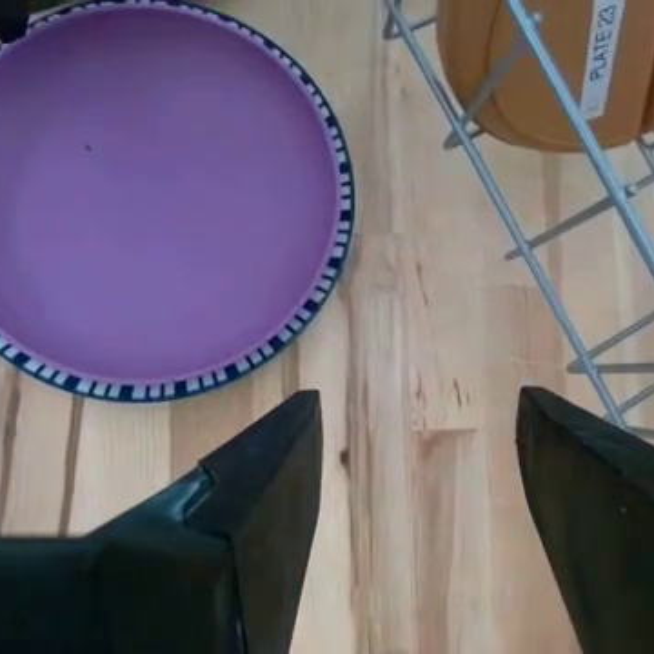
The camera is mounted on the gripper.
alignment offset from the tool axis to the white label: 0.092 m to the right / 0.072 m up
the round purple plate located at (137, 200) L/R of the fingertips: Left
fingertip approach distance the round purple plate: 0.224 m
